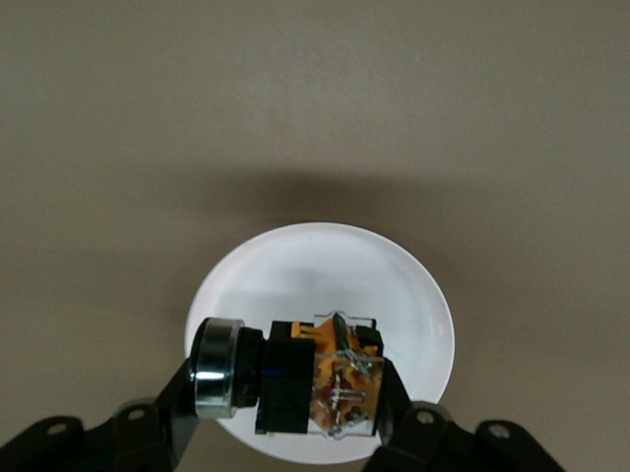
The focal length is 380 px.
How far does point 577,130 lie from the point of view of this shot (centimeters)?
Approx. 24 cm.
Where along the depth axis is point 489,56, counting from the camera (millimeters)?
Approx. 234 mm.
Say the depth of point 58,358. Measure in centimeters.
Approx. 29 cm.
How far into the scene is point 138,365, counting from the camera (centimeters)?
Approx. 29 cm.
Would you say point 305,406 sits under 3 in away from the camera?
Nope.
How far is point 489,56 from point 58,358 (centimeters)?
Approx. 37 cm.
